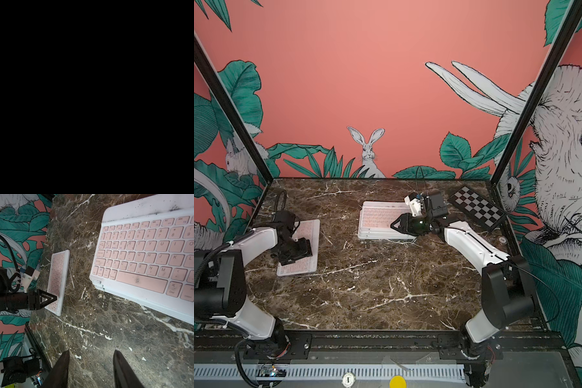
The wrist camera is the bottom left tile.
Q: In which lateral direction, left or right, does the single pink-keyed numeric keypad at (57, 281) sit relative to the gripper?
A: left
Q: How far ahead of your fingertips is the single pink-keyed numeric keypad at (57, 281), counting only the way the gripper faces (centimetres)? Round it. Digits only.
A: 36
